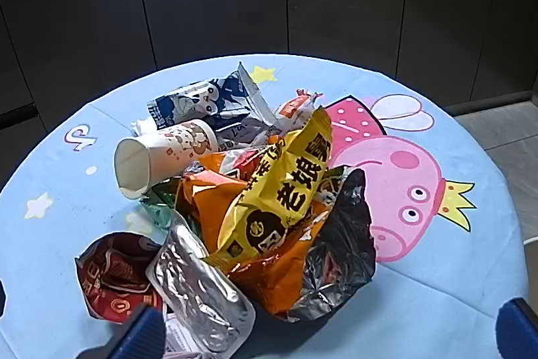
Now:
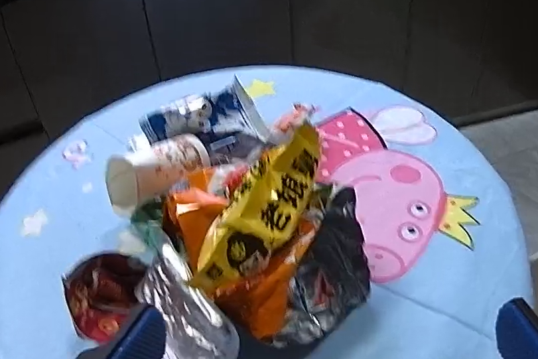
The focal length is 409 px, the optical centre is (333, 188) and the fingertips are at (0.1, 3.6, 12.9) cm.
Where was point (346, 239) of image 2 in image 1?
[352, 221]
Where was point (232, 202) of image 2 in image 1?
[251, 182]
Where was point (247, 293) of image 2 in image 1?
[263, 270]
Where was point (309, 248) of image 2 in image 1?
[321, 228]
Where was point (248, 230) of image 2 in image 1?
[266, 209]
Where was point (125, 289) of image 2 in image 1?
[137, 270]
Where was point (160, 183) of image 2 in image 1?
[172, 165]
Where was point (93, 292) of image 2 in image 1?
[106, 273]
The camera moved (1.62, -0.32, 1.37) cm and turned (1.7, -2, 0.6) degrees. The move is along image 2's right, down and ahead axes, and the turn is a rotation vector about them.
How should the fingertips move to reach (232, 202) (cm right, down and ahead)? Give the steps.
In image 1: (251, 182)
Lens distortion: small
Without the rotation = (251, 182) rotated by (-1.7, 2, -0.6) degrees = (266, 195)
Disparity in x = 266 - 232 = 34 px
Pixels from centre = 266 - 333 = -67 px
Depth = (focal length * move right - pixels from centre * move ahead) / disparity = (409 * 1.62 - (-67) * 1.37) / 34 = (662.58 - (-91.79)) / 34 = 754.37 / 34 = 22.2 cm
Right of the camera = (x - centre x) * depth / focal length = (232 - 333) * 22.2 / 409 = -5.5 cm
Down from the camera = (y - centre y) * depth / focal length = (202 - 188) * 22.2 / 409 = 0.8 cm
From the fingertips = (right, down, depth) - fingertips = (-5.5, 0.8, 22.2) - (0.1, 3.6, 12.9) = (-5.6, -2.8, 9.3) cm
Between the fingers? no
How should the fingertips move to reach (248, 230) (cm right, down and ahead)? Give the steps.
In image 1: (266, 209)
Lens distortion: small
Without the rotation = (266, 209) rotated by (-1.7, 2, -0.6) degrees = (281, 222)
Disparity in x = 281 - 248 = 33 px
Pixels from centre = 281 - 333 = -52 px
Depth = (focal length * move right - pixels from centre * move ahead) / disparity = (409 * 1.62 - (-52) * 1.37) / 33 = (662.58 - (-71.24)) / 33 = 733.82 / 33 = 22.2 cm
Right of the camera = (x - centre x) * depth / focal length = (248 - 333) * 22.2 / 409 = -4.6 cm
Down from the camera = (y - centre y) * depth / focal length = (230 - 188) * 22.2 / 409 = 2.3 cm
From the fingertips = (right, down, depth) - fingertips = (-4.6, 2.3, 22.2) - (0.1, 3.6, 12.9) = (-4.7, -1.3, 9.3) cm
Between the fingers? no
